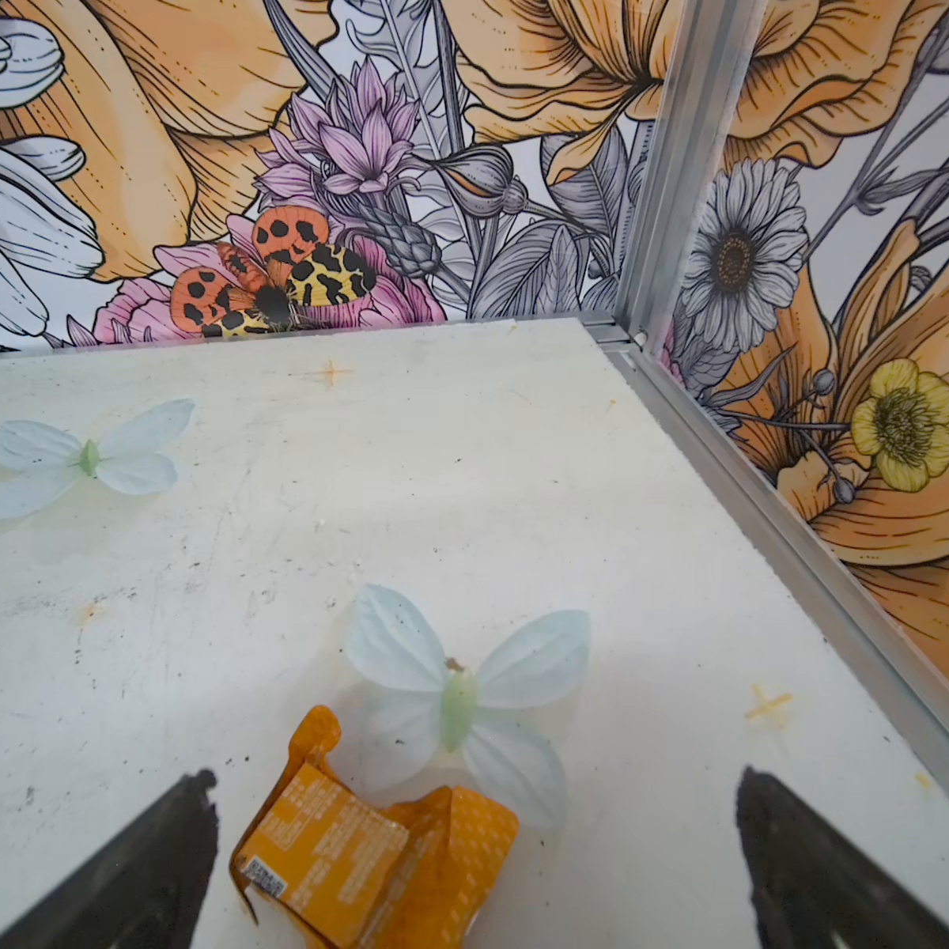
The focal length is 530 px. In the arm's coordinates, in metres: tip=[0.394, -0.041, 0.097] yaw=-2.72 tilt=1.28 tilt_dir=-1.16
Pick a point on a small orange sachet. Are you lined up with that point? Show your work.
Small orange sachet: pixel (376, 878)
Spot straight below the gripper: (458, 909)
Offset right in the image ≈ -0.024 m
Offset up in the image ≈ 0.008 m
Image right, in the arm's axes = (cos(yaw), sin(yaw)) = (cos(-2.72), sin(-2.72)) = (-0.912, -0.409)
Image up, in the arm's axes = (-sin(yaw), cos(yaw)) = (0.409, -0.912)
Move = offset right × image right + offset up × image up = -0.024 × (-0.912, -0.409) + 0.008 × (0.409, -0.912) = (0.025, 0.003) m
Goal = tip + move = (0.394, -0.041) + (0.025, 0.003) = (0.419, -0.038) m
Distance to move = √(0.025² + 0.003²) = 0.025 m
Lined up (within 0.02 m)? 0.025 ≥ 0.02, so no
